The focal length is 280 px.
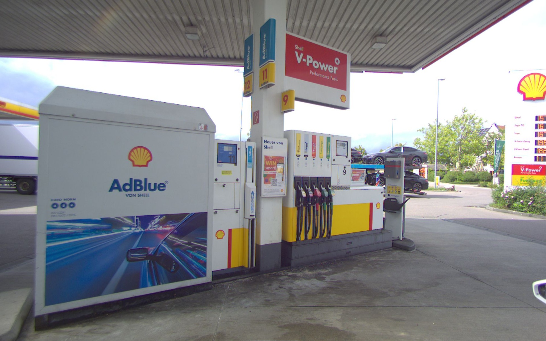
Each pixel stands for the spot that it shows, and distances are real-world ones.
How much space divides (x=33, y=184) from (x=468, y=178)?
197 feet

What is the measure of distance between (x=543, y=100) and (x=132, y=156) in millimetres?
19568

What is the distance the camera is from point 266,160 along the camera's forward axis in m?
4.19

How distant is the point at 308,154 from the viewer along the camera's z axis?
15.2 ft

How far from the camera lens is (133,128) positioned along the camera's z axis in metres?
3.11

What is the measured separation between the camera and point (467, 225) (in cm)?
908

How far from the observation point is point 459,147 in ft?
196

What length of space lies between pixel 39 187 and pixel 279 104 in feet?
10.1

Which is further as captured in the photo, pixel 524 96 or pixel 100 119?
pixel 524 96

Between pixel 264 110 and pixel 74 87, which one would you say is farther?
pixel 264 110

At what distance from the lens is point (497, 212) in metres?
12.2

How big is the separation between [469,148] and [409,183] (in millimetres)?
47739

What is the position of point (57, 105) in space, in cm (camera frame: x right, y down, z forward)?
(-212, -62, 272)

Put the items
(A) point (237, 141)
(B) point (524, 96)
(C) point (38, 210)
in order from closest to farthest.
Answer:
(C) point (38, 210) < (A) point (237, 141) < (B) point (524, 96)

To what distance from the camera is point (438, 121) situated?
2802 inches

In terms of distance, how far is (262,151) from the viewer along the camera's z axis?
13.7 ft

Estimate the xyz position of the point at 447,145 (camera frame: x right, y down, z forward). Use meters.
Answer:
(36.01, -5.42, 58.46)

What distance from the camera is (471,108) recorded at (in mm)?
58871

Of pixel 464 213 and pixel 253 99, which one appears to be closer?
pixel 253 99

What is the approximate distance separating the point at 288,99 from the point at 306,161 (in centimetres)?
104

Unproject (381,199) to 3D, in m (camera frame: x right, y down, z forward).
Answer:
(2.18, 0.54, 5.75)

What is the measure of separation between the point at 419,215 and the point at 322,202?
26.7 ft

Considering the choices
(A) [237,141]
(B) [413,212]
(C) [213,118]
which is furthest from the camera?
(B) [413,212]
